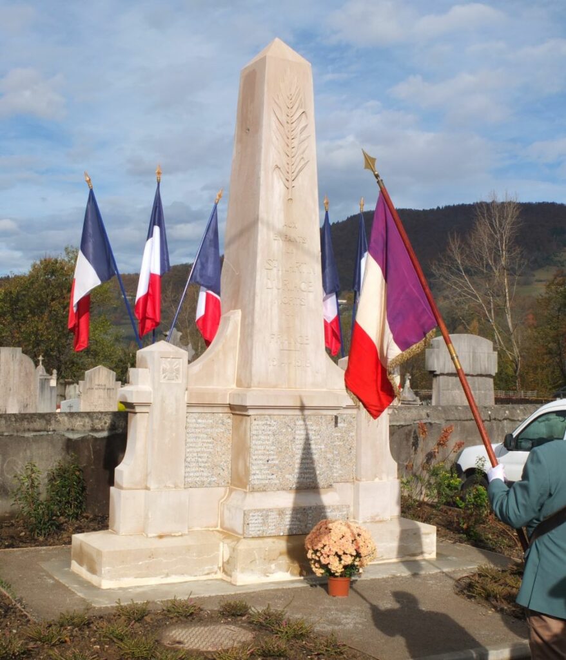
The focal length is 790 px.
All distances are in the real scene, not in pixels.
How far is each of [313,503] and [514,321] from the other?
48.5m

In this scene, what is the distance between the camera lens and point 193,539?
777 centimetres

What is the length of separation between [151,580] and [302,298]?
3.28 meters

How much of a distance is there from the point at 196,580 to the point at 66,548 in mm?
1931

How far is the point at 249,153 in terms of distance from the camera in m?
8.77

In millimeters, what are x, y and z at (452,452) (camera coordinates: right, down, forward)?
(2671, 1921, 12344)

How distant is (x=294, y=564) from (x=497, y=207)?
3372 centimetres

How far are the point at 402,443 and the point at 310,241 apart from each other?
5.26m

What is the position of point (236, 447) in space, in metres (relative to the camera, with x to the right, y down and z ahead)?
(-0.49, 1.23, 8.22)

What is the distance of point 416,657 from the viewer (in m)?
5.78

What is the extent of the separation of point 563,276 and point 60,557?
4122cm

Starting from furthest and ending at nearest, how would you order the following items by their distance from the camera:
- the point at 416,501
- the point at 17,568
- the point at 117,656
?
1. the point at 416,501
2. the point at 17,568
3. the point at 117,656

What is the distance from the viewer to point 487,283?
38.1 meters

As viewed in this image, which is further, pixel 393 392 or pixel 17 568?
pixel 17 568

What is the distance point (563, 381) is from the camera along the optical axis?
1540 inches

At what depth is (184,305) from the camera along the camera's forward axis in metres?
45.7

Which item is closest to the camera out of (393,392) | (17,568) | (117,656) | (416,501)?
(117,656)

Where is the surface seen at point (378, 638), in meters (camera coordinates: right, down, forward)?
(0.76, 2.44, 6.22)

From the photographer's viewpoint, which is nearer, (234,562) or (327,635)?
(327,635)

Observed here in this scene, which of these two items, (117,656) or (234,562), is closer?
(117,656)

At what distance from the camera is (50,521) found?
30.3ft

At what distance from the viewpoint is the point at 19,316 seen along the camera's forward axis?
45938 millimetres

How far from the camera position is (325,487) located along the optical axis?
27.7 ft
